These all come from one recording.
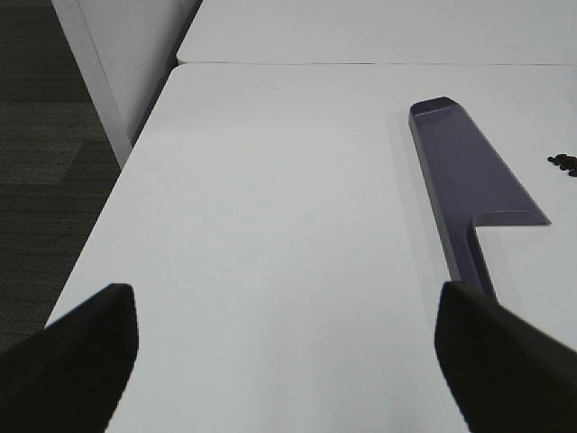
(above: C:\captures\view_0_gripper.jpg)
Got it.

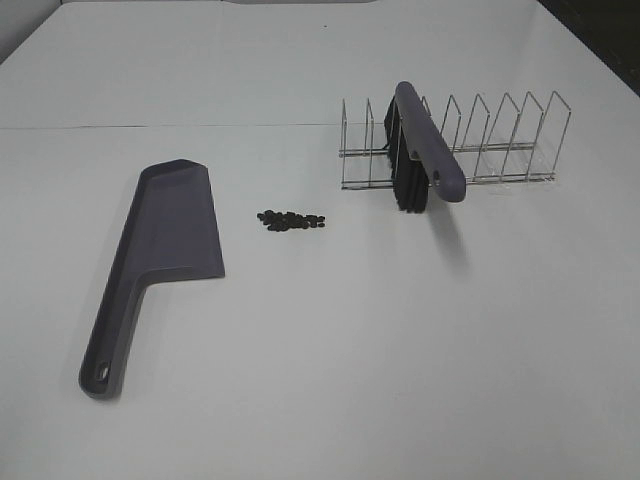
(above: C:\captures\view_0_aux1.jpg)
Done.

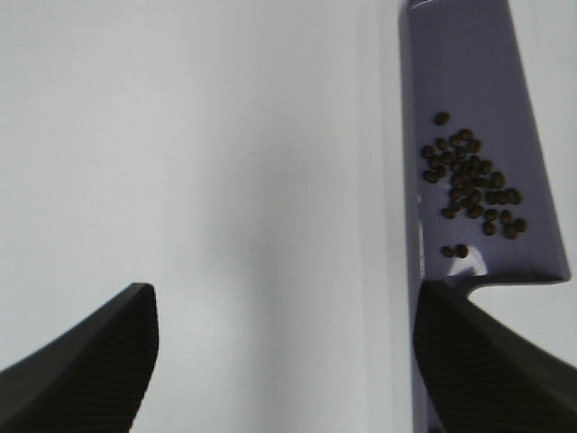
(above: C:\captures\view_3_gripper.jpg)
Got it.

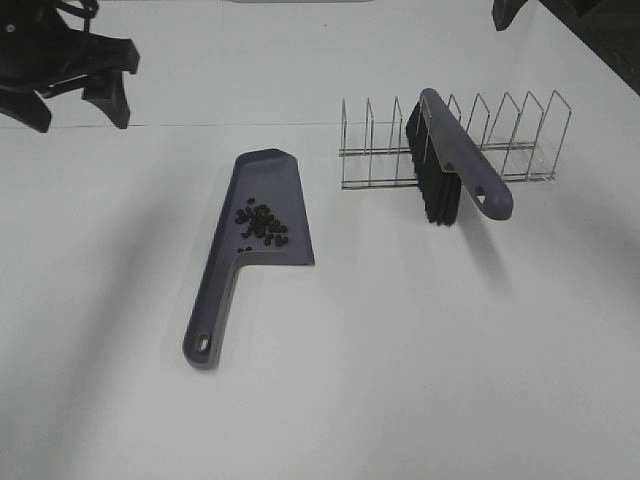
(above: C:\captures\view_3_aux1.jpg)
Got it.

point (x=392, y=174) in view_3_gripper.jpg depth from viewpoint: 322 millimetres.
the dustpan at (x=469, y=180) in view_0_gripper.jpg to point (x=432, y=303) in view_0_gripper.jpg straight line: 169 millimetres.
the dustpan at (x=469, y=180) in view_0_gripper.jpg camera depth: 511 millimetres.
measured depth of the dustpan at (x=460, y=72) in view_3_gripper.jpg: 330 millimetres.
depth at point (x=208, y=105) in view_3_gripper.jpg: 310 millimetres.
